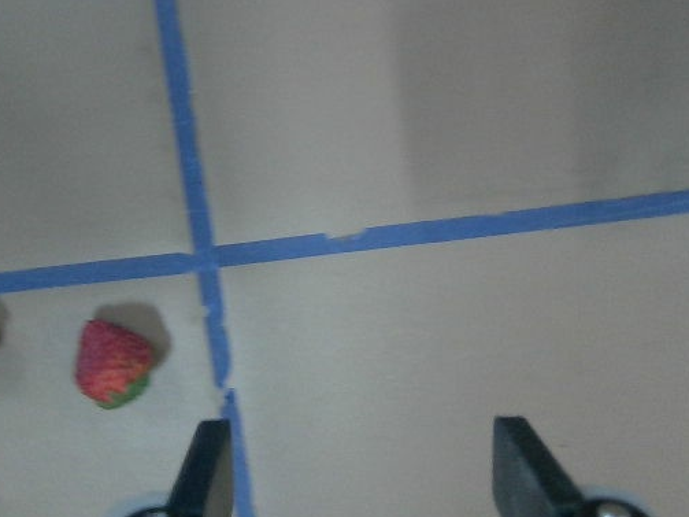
**After a 30 cm push forward along its pointing axis, is the end effector still shy of the strawberry seen at (114, 361)?**
no

**Would you say the strawberry seen at (114, 361) is left or right of the gripper? Tell me briefly.**
I'd say left.

